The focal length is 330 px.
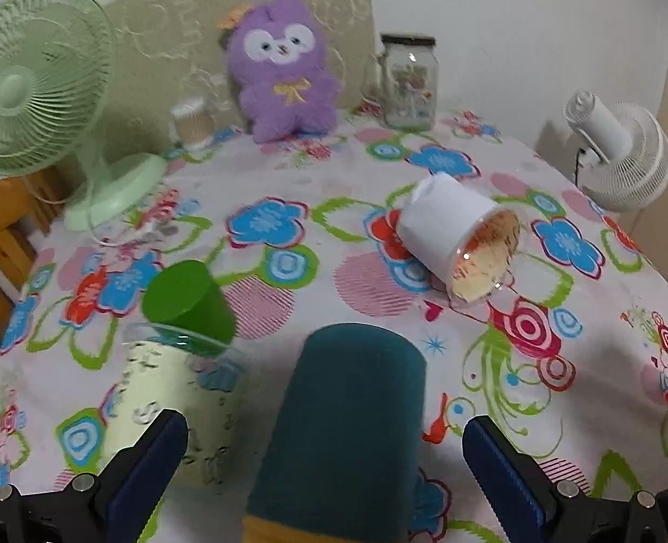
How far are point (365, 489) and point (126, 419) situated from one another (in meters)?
0.10

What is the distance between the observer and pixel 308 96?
1.280 ft

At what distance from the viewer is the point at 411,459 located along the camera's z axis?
11.2 cm

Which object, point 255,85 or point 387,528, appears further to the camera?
point 255,85

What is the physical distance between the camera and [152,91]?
396 millimetres

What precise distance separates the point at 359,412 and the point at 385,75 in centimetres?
41.8

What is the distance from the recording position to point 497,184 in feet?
1.08

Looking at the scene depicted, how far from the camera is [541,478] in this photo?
62 millimetres

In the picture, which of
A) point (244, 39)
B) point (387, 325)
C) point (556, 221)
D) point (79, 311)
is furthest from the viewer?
point (244, 39)

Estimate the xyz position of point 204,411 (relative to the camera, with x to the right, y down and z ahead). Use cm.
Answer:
(-5.4, 5.7, 12.1)

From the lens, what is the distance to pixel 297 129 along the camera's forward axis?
1.388 feet

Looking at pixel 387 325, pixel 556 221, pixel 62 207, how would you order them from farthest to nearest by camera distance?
pixel 62 207 > pixel 556 221 > pixel 387 325

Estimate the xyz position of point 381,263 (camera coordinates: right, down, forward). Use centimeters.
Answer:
(3.6, -0.6, 24.7)

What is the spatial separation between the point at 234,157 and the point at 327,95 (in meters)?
0.15

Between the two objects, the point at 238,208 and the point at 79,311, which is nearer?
the point at 79,311

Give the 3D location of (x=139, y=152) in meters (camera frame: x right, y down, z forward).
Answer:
(-0.312, -0.207, 0.452)

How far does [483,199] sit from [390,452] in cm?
15.7

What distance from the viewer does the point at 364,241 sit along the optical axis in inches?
10.41

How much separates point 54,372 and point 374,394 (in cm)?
26.1

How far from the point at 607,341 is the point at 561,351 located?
53 millimetres

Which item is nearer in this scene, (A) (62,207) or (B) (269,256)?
(B) (269,256)

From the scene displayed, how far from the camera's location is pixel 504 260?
0.717ft

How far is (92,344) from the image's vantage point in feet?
0.69
